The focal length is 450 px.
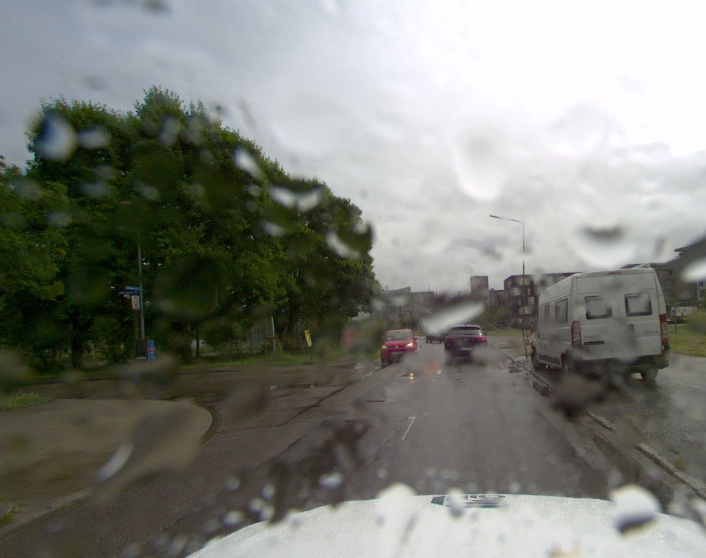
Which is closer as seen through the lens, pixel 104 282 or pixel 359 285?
pixel 104 282

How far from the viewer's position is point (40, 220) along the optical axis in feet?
46.2

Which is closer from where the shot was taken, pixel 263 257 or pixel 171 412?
pixel 171 412

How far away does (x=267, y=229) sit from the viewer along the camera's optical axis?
31.1 metres

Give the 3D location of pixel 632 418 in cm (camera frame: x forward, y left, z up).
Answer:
(564, -397, -196)

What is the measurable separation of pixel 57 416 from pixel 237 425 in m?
5.01

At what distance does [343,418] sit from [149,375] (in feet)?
52.0

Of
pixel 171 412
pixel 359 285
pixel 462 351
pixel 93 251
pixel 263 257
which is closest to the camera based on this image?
pixel 171 412

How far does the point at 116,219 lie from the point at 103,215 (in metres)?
2.73

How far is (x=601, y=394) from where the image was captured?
26.1ft

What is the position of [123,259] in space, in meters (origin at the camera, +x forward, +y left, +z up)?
(23.83, 9.86, 0.70)

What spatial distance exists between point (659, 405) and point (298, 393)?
8.41 metres

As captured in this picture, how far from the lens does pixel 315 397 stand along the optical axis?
10.9m

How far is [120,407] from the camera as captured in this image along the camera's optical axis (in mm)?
12252

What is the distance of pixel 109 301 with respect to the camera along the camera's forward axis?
2743 centimetres

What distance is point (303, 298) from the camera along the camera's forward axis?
111ft

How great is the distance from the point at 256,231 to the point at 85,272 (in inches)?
338

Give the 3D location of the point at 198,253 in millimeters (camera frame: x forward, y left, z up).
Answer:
(25388, 7227, 1082)

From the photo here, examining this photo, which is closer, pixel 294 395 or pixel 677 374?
pixel 677 374

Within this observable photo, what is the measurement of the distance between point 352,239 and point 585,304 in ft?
88.9

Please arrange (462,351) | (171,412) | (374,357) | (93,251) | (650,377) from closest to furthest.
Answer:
(650,377) < (171,412) < (462,351) < (93,251) < (374,357)

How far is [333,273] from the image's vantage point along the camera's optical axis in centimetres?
3331

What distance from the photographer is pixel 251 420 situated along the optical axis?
28.3 feet
